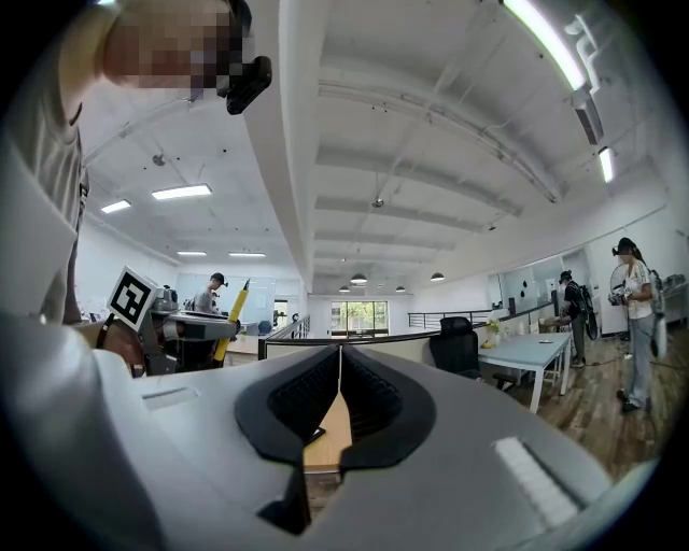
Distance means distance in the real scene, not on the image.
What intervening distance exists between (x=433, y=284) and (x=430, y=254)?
4.839 feet

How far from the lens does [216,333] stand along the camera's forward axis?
0.642 feet

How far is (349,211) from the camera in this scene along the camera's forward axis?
3.918 m

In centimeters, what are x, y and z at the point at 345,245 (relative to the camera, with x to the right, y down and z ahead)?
(3.2, -88.2, 584.1)

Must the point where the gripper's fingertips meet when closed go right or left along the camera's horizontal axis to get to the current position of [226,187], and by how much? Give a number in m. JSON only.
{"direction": "left", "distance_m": 2.534}

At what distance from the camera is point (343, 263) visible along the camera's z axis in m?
6.749

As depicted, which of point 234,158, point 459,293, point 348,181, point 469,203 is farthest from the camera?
point 459,293

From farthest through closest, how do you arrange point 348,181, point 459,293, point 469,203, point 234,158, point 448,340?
point 459,293, point 469,203, point 348,181, point 234,158, point 448,340

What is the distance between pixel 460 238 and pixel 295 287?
6499 mm

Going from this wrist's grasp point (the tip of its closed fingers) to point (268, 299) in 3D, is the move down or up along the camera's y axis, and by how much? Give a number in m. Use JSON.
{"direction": "down", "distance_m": 0.981}

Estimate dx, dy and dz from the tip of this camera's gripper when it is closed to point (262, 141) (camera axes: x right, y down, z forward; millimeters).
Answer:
(-482, -822, 653)

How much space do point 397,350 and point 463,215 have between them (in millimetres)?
4787

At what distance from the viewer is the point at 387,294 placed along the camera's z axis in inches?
273.50

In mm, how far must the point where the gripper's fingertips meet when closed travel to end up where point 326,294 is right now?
6569

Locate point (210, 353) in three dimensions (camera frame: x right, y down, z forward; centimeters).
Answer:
(-20.9, 13.1, 19.6)

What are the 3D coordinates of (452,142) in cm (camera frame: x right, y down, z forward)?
(174.5, -205.5, 192.2)

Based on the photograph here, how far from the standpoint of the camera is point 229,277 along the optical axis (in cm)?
509.5

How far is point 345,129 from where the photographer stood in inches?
76.30

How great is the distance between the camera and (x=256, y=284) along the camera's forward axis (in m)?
5.359

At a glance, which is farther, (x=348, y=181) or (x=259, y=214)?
(x=259, y=214)

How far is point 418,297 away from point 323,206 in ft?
19.301

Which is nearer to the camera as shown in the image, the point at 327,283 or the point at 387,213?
the point at 387,213

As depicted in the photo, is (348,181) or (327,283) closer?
(348,181)

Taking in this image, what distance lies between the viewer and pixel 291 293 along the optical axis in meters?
5.662

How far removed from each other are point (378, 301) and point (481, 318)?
413.6cm

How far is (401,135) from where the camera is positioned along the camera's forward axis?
1.960m

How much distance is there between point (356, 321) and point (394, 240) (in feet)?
11.547
